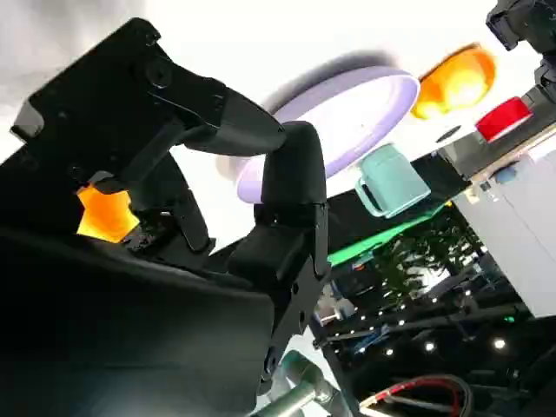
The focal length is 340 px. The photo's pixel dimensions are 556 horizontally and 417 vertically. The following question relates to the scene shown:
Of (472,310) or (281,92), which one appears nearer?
(281,92)

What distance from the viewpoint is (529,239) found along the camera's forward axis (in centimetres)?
221.1

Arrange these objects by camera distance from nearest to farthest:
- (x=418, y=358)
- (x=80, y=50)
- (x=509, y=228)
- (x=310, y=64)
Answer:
(x=80, y=50) < (x=310, y=64) < (x=509, y=228) < (x=418, y=358)

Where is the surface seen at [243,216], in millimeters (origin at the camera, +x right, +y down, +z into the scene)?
(-49, 7, 489)

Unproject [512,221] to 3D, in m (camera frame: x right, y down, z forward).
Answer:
(1.560, 0.067, 2.250)

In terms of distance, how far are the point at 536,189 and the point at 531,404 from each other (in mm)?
2459

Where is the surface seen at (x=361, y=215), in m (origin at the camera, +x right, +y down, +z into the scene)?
(0.247, 0.009, 1.011)

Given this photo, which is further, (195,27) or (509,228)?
(509,228)

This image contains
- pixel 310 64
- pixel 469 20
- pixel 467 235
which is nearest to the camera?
pixel 310 64

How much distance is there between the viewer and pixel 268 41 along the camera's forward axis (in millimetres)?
193

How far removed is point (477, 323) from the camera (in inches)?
172.43

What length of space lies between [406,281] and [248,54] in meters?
4.099

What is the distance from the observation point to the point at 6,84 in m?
0.140

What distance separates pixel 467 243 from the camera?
150.11 inches

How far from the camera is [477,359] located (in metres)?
4.317

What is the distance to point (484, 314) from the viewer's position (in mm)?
4274

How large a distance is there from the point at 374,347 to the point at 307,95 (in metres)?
5.680

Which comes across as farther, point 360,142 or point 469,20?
point 360,142

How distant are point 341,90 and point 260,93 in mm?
56

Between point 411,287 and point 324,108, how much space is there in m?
4.023

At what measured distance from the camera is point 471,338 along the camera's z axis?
4.405m

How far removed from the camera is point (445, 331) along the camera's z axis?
4609mm

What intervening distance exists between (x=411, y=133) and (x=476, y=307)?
467.9cm
